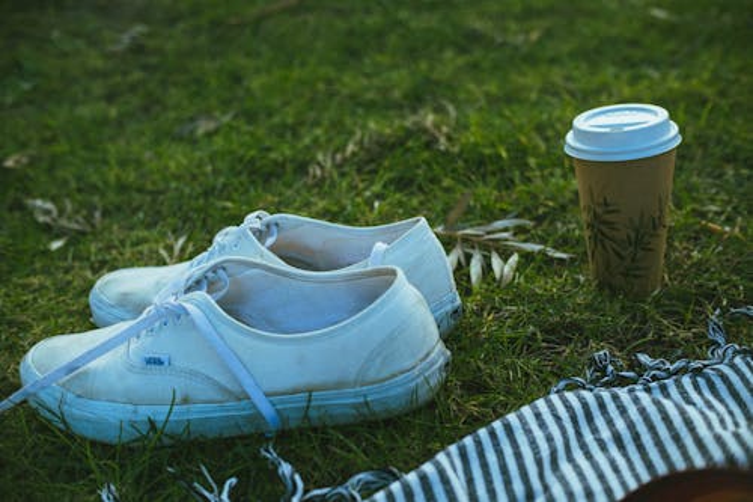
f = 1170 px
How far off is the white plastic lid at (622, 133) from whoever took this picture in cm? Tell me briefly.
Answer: Looks like 85.3 cm.
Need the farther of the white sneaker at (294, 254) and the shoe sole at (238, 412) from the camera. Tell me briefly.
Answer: The white sneaker.
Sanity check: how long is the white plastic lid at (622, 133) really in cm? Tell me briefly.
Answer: Roughly 8.3 cm at its longest.
